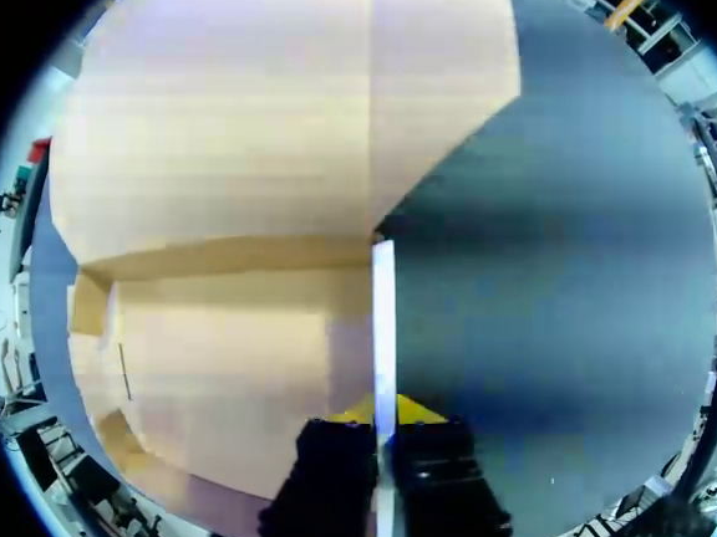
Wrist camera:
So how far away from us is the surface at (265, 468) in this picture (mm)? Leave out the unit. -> 110
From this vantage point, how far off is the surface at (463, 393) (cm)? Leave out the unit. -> 10.7
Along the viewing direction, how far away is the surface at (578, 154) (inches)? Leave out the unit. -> 4.4
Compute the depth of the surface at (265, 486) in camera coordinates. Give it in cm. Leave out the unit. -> 10.8
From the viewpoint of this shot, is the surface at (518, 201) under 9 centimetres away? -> no
